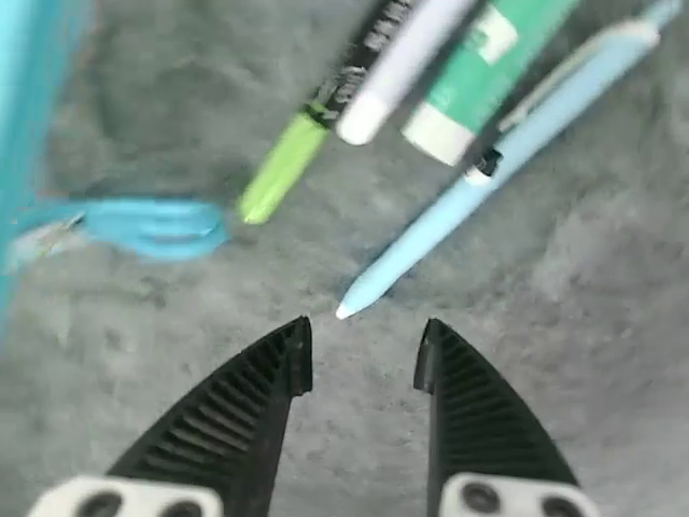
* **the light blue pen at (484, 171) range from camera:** 16.3 cm
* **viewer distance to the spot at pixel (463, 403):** 10.0 cm
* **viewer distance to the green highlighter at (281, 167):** 16.7 cm
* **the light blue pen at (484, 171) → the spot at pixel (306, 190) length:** 6.3 cm
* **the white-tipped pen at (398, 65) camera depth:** 15.7 cm
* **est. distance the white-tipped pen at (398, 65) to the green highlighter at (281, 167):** 5.1 cm
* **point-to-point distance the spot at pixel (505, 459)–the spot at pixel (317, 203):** 11.6 cm
